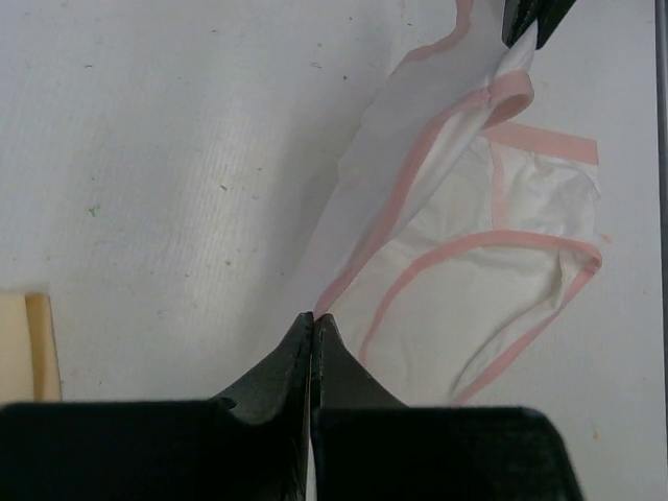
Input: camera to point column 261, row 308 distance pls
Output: 230 millimetres
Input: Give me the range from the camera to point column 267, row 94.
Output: 254 millimetres
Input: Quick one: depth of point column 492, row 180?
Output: 277 millimetres
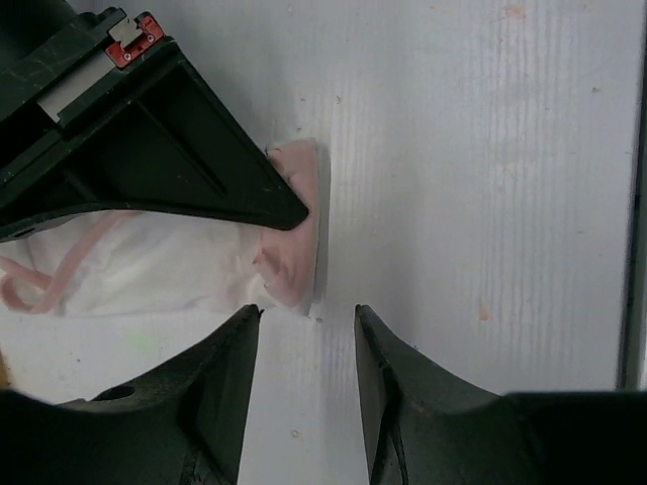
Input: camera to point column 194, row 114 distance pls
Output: 154 millimetres
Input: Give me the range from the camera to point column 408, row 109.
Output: 179 millimetres
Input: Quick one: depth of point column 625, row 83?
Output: 157 millimetres
